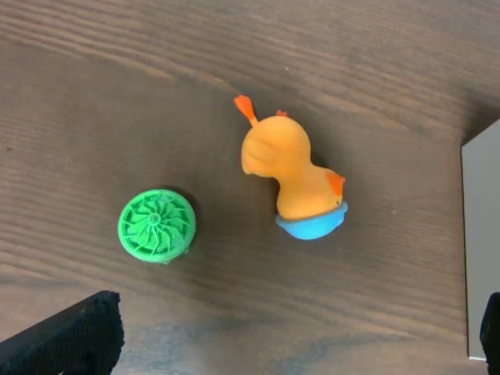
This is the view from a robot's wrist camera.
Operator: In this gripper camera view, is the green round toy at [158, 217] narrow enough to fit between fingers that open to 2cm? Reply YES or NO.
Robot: NO
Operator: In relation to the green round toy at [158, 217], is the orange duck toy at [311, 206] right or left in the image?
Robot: right
